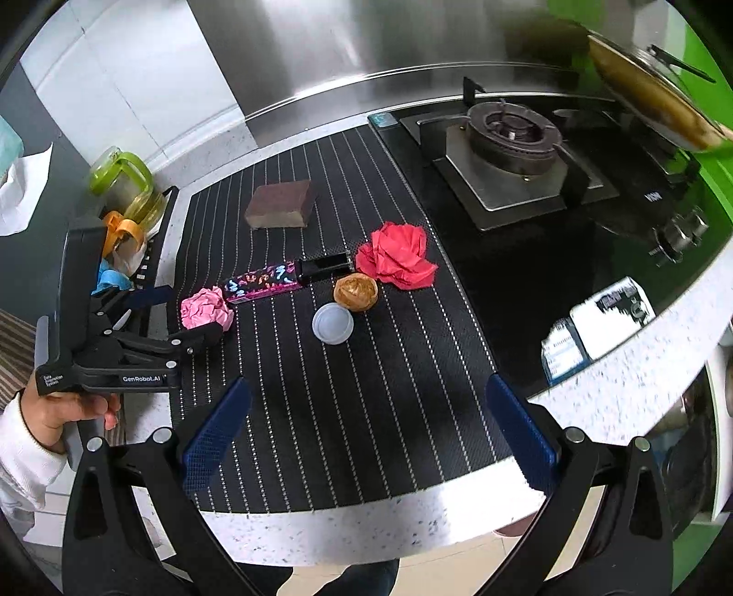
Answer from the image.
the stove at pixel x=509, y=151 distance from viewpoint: 0.24 m
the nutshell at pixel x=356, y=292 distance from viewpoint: 0.22 m
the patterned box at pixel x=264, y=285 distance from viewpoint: 0.23 m
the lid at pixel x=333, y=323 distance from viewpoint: 0.22 m
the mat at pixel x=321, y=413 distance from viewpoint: 0.20 m
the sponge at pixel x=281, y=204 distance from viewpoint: 0.27 m
